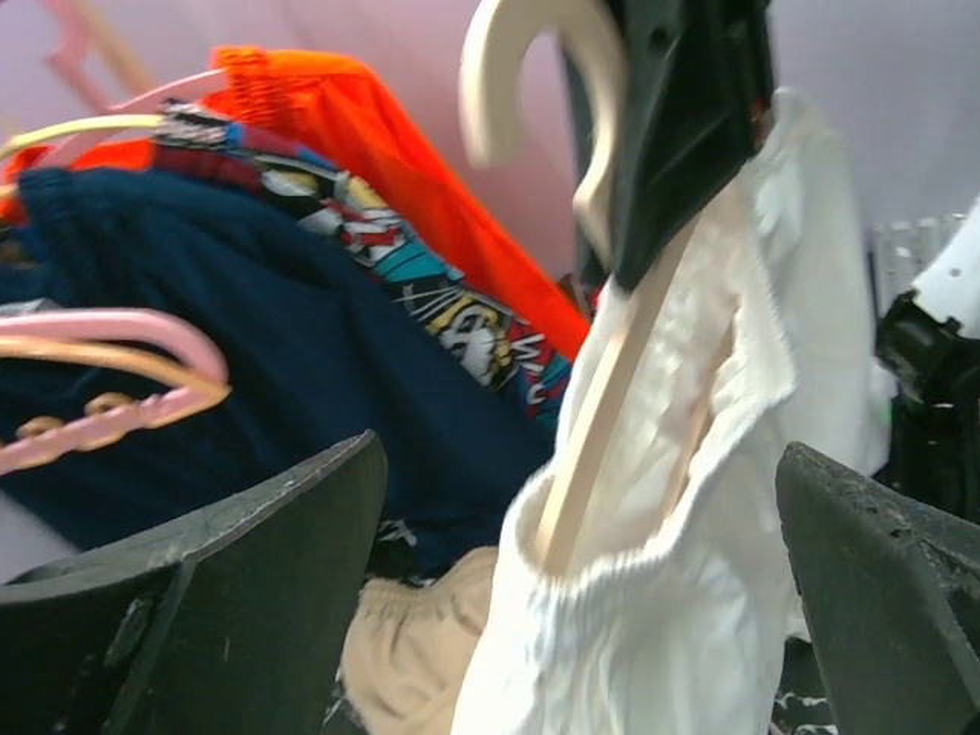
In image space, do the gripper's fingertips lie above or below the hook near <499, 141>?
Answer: below
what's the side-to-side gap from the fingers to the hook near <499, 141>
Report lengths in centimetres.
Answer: left: 2.0
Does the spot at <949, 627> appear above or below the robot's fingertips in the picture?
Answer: below
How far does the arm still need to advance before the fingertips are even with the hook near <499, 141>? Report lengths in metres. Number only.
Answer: 0.079
